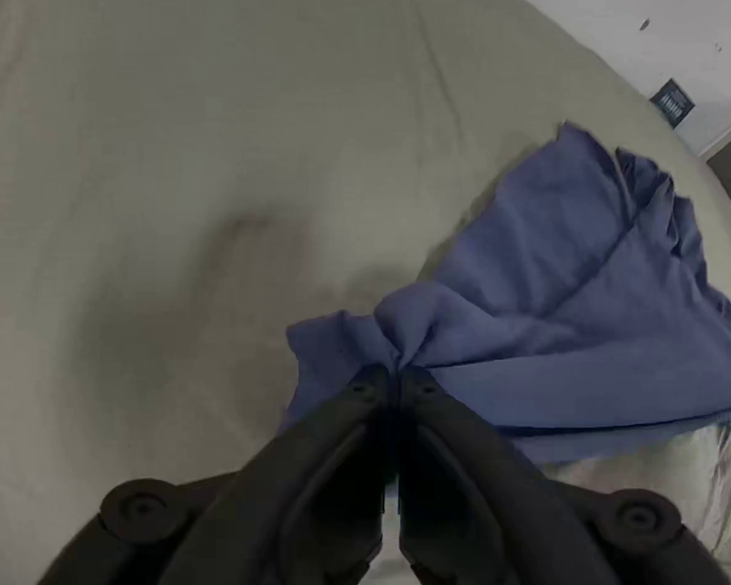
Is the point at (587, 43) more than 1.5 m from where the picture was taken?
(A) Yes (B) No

B

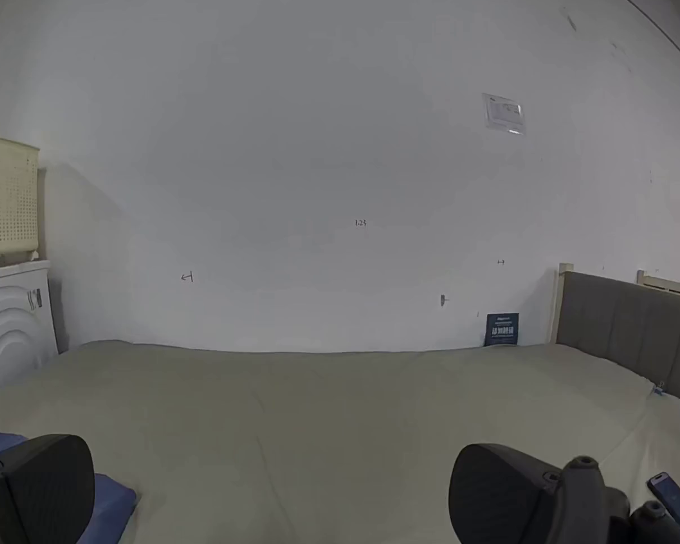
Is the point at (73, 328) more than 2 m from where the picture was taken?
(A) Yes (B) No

B

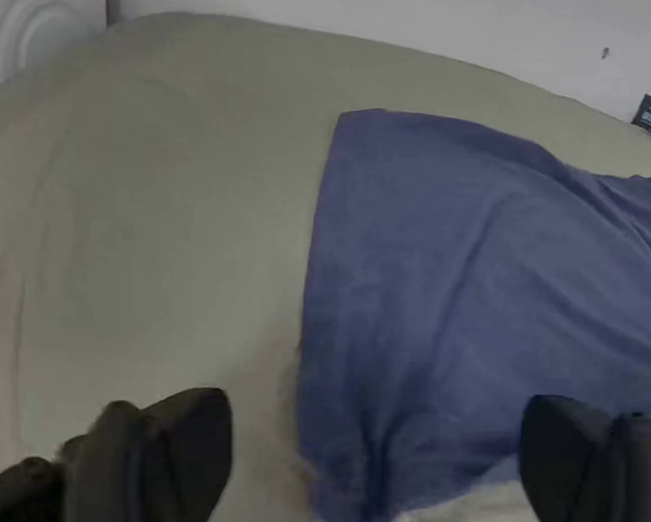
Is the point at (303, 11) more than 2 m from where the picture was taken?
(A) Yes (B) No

B

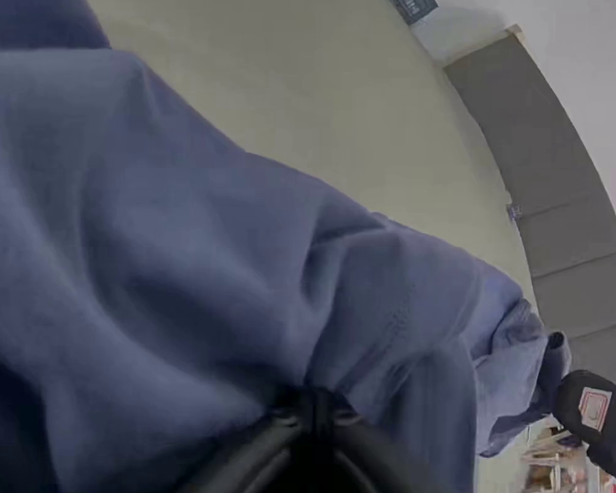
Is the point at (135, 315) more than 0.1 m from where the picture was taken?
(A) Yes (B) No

B

